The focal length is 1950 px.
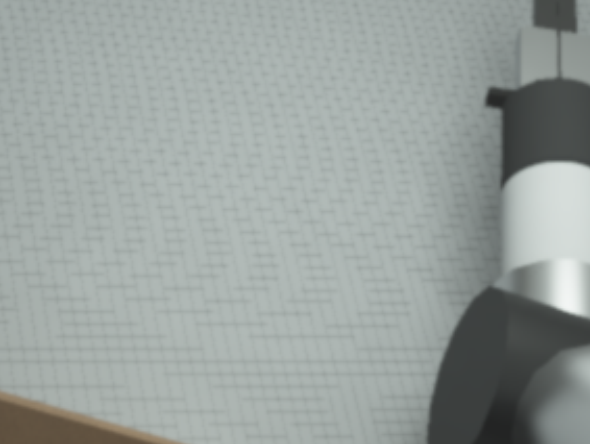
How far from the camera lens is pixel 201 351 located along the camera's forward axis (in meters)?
1.109

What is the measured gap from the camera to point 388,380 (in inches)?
45.07

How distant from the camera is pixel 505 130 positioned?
1.156 meters

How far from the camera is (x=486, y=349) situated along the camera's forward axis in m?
1.027
